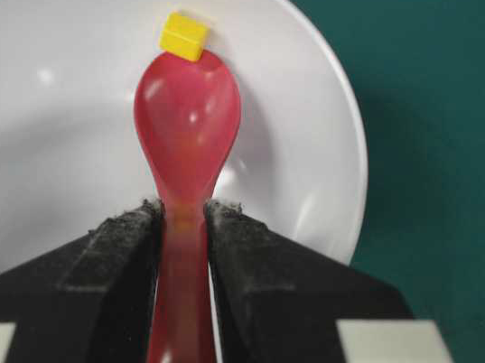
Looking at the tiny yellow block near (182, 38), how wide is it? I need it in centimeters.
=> ~1.5 centimeters.
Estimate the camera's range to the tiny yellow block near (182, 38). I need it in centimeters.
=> ~20.0 centimeters.
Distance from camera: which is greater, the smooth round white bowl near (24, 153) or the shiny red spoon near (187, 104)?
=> The smooth round white bowl.
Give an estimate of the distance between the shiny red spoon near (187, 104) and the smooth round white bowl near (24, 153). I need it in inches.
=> ~3.0 inches.
